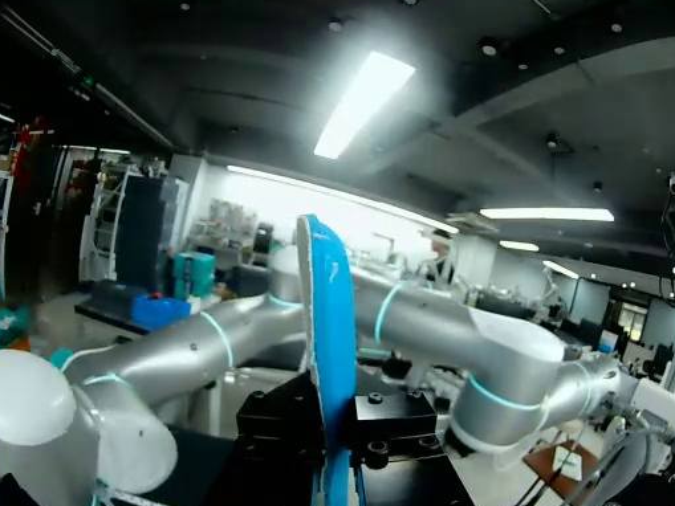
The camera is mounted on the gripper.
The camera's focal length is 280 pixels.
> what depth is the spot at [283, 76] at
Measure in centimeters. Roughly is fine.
265 cm
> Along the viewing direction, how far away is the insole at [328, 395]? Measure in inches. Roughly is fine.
3 in
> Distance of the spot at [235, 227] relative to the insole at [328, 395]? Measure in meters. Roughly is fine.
5.10 m
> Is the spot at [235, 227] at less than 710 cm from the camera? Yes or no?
yes
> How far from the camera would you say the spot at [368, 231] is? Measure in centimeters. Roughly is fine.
519 cm
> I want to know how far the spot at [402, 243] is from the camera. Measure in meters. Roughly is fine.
5.22 m
